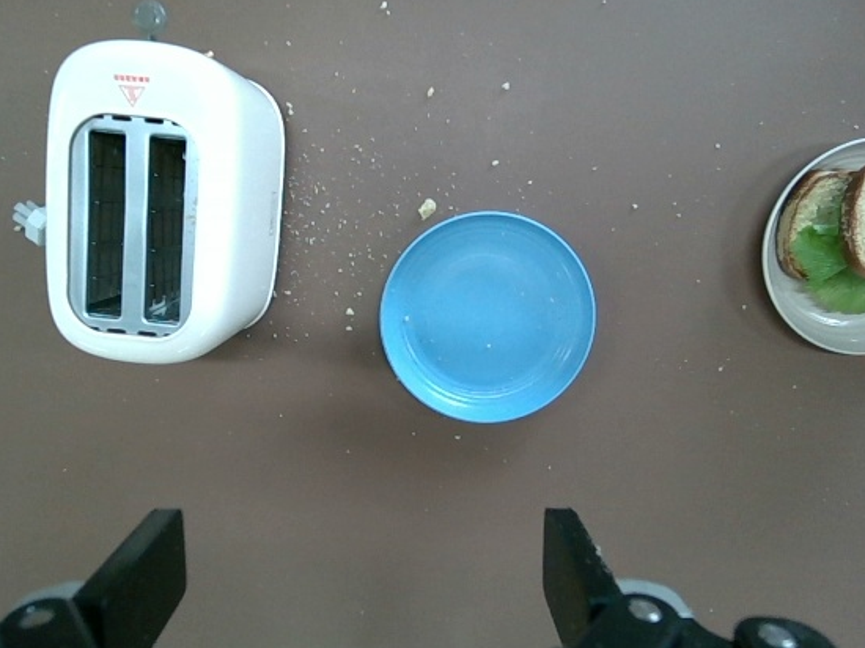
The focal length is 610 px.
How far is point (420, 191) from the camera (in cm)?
56.5
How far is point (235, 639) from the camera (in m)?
0.644
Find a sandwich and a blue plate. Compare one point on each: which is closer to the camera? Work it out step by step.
Sandwich: at (842, 217), depth ≈ 50.6 cm
Blue plate: at (488, 299), depth ≈ 57.4 cm
Comparison: 50.6 < 57.4
Closer to the camera: sandwich
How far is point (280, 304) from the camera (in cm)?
58.4
